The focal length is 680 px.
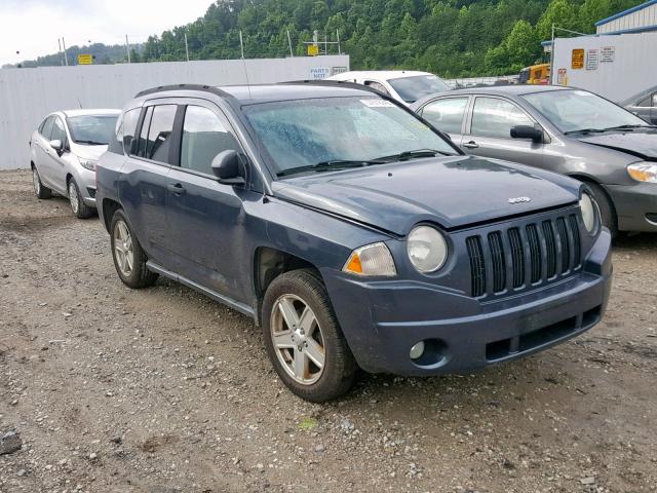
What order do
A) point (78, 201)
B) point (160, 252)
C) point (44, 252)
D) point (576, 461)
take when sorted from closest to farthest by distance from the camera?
point (576, 461) < point (160, 252) < point (44, 252) < point (78, 201)

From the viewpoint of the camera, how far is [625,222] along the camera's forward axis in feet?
21.7

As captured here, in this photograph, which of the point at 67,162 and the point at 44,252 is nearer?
the point at 44,252

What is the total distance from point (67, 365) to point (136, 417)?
3.56 feet

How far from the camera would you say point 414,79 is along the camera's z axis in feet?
46.0

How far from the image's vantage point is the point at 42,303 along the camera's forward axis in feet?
20.1

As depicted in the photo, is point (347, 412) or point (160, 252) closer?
point (347, 412)

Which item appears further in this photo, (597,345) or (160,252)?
(160,252)

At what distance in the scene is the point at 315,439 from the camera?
355 cm

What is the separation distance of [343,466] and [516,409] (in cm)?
108

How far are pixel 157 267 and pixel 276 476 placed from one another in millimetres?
2762

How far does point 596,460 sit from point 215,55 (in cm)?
3450

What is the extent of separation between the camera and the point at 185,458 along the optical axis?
3.43 meters

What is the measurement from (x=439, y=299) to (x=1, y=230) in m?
8.25

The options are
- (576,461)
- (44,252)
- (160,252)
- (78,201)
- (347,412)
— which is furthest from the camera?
(78,201)

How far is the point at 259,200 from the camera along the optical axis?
13.3 feet

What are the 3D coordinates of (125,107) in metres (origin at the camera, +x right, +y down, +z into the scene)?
(-1.86, -1.28, 6.22)

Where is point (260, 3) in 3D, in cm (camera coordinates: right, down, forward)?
(-724, -2574, 7188)

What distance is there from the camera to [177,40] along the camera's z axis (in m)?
37.0

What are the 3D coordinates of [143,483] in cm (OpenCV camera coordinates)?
(-89, 113, 324)

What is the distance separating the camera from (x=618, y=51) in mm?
21266

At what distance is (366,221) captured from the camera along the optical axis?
3.37 m

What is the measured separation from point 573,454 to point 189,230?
9.38 feet
